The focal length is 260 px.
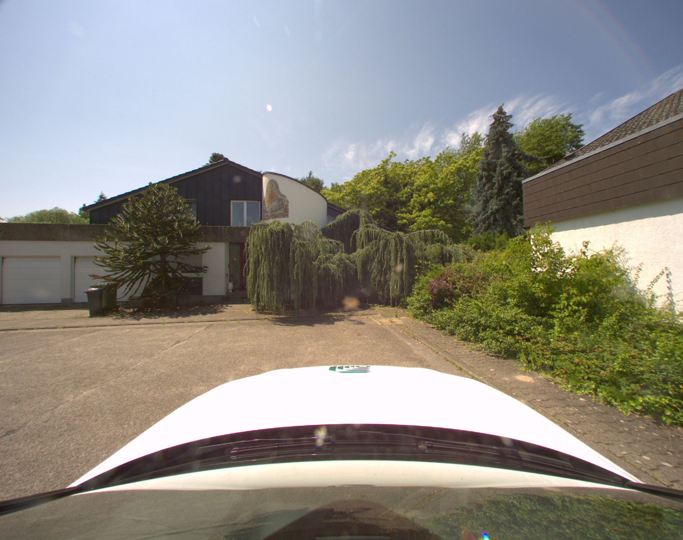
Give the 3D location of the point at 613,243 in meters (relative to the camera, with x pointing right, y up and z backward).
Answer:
(6.08, 0.56, -5.82)

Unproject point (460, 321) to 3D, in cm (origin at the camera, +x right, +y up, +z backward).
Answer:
(270, -124, -602)

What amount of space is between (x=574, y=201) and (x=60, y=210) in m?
107

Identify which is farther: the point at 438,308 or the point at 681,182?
the point at 438,308

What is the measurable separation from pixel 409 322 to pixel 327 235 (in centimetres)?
662

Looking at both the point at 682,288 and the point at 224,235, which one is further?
the point at 224,235

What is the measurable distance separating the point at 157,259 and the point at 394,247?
10.9m

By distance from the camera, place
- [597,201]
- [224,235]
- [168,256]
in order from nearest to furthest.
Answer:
[597,201], [168,256], [224,235]

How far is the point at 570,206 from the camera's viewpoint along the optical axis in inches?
260

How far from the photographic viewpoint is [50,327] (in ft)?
25.3

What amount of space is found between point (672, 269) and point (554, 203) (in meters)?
2.75

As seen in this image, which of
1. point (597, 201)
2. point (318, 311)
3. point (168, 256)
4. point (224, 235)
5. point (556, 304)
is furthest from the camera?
point (224, 235)

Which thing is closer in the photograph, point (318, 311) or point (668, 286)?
point (668, 286)

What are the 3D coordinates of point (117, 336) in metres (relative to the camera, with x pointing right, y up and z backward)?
(-5.95, -1.74, -6.64)

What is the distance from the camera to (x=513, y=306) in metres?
5.08

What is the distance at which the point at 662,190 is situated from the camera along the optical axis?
4.87 meters

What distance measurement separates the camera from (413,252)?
10.7 m

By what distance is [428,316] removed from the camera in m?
6.65

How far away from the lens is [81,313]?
1018cm

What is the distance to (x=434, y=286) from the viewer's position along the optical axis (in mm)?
6933

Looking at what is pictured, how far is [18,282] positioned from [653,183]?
2154 centimetres

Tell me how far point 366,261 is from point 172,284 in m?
7.98

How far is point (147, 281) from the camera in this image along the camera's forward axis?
1176cm
